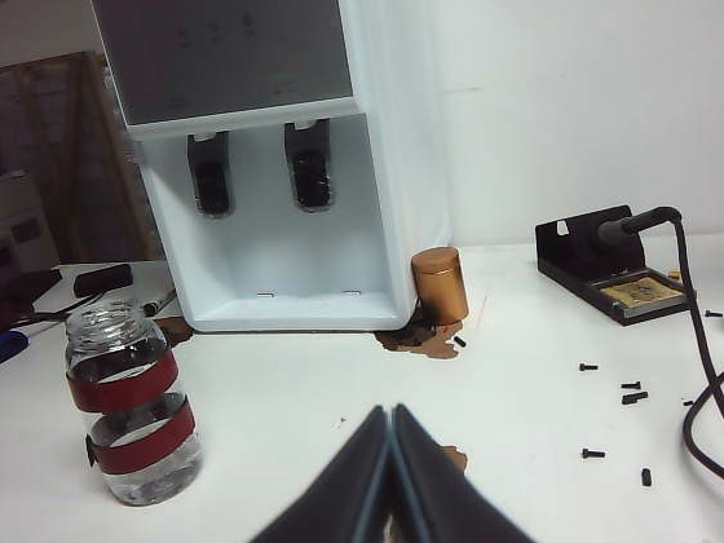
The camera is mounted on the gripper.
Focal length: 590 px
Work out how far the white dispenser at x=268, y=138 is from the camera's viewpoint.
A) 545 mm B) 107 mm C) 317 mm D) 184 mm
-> A
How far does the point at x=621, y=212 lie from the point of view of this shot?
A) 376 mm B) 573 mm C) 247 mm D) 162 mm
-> B
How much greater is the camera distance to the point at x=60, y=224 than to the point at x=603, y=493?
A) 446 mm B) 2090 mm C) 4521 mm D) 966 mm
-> B
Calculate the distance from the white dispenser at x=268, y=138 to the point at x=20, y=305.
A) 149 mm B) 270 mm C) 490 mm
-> C
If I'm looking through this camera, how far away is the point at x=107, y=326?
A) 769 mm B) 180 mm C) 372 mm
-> C
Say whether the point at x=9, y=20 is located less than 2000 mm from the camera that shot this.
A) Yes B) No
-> B
